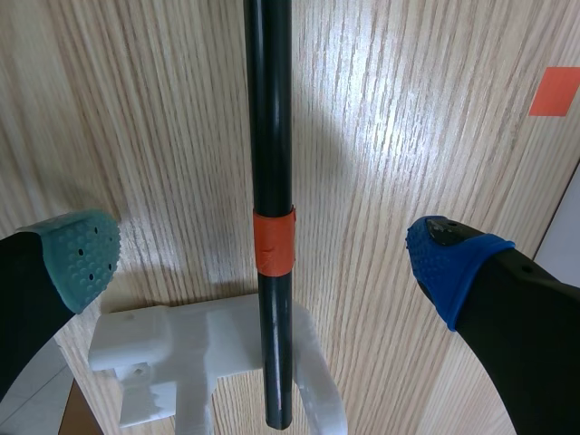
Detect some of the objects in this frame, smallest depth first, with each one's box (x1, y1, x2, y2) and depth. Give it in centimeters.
black rod: [245, 0, 293, 430]; 7.5 cm
white plastic holder: [89, 295, 347, 435]; 12.7 cm
orange square sticker: [529, 67, 580, 117]; 13.7 cm

